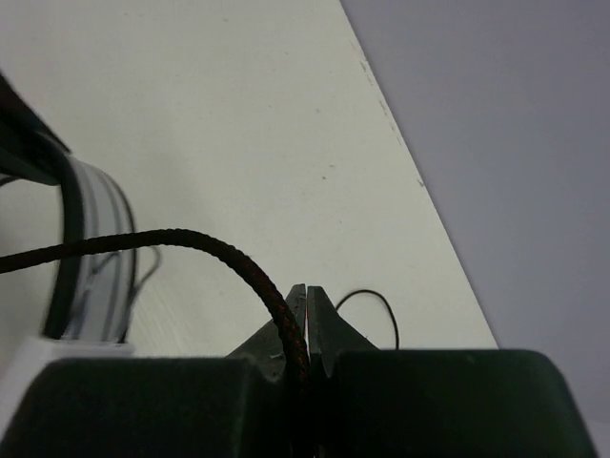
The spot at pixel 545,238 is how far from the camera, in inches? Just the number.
22.7
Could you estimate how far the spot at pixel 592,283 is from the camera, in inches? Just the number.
21.8
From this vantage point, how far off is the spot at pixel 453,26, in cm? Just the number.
54.3
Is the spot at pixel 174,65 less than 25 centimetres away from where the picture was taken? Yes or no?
No
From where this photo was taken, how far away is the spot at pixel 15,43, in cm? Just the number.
38.0
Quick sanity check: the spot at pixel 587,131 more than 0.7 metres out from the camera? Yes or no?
No
